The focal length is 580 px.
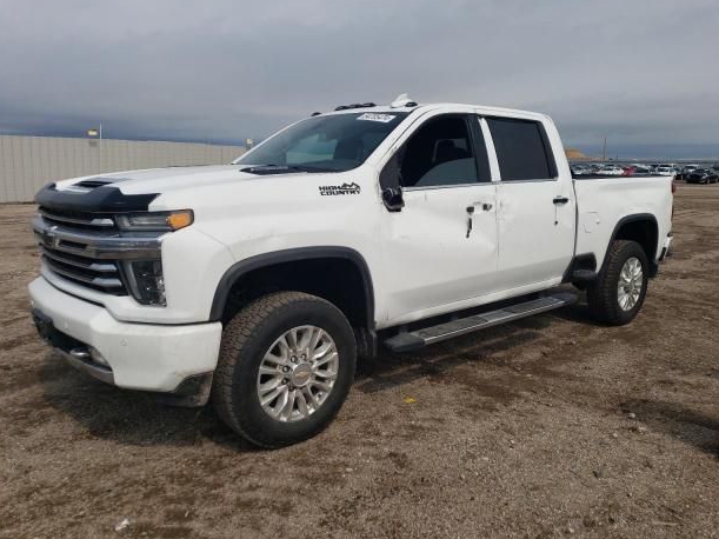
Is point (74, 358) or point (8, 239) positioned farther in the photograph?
point (8, 239)

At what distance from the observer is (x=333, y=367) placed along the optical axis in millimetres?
3387

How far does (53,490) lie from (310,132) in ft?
9.61

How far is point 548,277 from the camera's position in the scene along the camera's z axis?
495 centimetres

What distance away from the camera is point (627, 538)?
2.51 meters

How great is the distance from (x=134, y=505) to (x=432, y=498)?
1.42 meters

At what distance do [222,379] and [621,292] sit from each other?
172 inches

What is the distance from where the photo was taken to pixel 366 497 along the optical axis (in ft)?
9.24

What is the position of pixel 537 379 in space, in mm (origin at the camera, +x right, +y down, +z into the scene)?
(1366, 845, 4418)

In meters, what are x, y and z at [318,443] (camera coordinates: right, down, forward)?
(-0.24, 1.01, 3.37)

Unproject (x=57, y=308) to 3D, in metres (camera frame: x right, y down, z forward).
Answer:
(-1.65, 0.22, 3.16)

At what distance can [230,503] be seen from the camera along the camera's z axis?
9.07 ft

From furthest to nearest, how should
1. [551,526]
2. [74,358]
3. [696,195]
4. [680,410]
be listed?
1. [696,195]
2. [680,410]
3. [74,358]
4. [551,526]

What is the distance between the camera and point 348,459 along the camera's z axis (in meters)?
3.17

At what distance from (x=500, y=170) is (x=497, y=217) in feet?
1.28

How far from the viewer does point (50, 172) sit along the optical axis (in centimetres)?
2399

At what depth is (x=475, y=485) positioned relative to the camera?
292 centimetres

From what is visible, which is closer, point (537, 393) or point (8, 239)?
point (537, 393)

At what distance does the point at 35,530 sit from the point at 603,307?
501cm

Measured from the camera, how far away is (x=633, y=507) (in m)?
2.73

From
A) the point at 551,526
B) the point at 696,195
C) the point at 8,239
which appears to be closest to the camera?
the point at 551,526

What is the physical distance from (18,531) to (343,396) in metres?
1.73

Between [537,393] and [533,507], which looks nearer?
[533,507]
